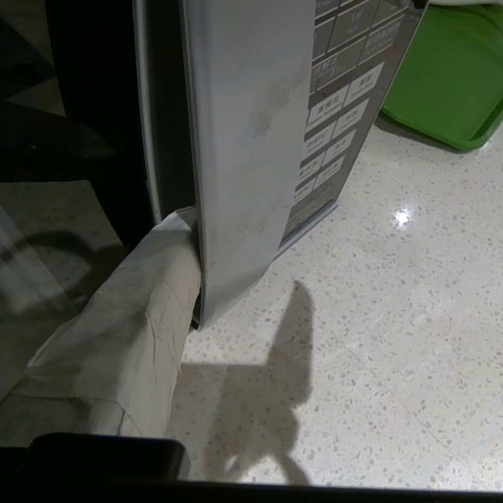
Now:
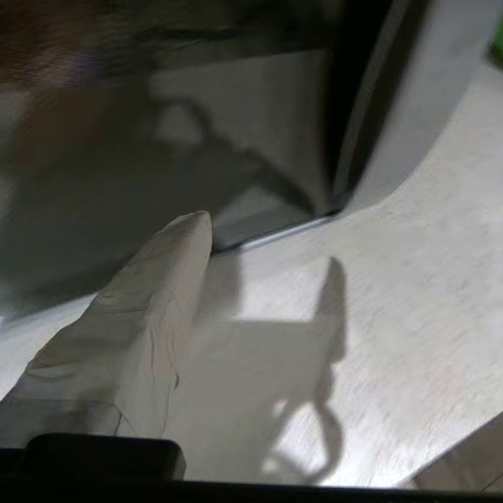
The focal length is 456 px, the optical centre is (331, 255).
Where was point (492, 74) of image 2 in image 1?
[386, 140]
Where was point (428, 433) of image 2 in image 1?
out of view
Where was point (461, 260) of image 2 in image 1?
[409, 379]
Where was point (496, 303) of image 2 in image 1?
[462, 421]
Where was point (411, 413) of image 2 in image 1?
out of view
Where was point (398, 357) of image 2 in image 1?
out of view
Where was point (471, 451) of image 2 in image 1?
out of view
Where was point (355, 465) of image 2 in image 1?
out of view
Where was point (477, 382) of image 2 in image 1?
out of view
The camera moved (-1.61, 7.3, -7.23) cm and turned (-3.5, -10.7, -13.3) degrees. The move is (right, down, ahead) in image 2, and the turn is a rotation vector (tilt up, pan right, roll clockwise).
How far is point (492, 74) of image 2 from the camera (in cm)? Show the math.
In image 1: (386, 140)
Lens distortion: small
Corrected for the turn = (386, 140) rotated by (3.5, 10.7, 13.3) degrees = (507, 131)
Disparity in y = 131 − 74 = 57 px
Pixels from centre = 131 − 255 = -124 px
Depth = (focal length × move down − pixels from centre × move ahead) ÷ disparity = (456 × 7.3 − (-124) × (-7.23)) ÷ 57 = (3328.8 − 896.52) ÷ 57 = 2432.28 ÷ 57 = 42.7 cm
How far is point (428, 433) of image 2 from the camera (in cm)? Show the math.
In image 1: out of view, so can't triangulate
Depth by eye ≈ 30.4 cm
